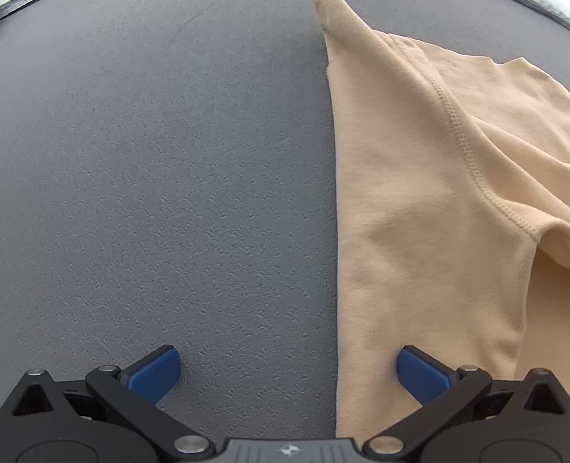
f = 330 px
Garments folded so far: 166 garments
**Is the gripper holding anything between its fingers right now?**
No, it's not gripping anything.

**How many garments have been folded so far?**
166 garments

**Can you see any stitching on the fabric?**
Yes, there's a stitched seam.

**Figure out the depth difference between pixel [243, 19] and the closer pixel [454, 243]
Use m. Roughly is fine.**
0.07 m

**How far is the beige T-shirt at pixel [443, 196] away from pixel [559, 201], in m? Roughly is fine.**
0.09 m

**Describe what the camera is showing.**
A piece of beige clothing lies on a dark grey textured surface, filling much of the right side of the view. The left side of the surface is bare. Two black gripper fingers with blue pads reach in from the bottom edge, spread apart.

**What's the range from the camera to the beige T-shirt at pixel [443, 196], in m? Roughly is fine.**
0.15 m

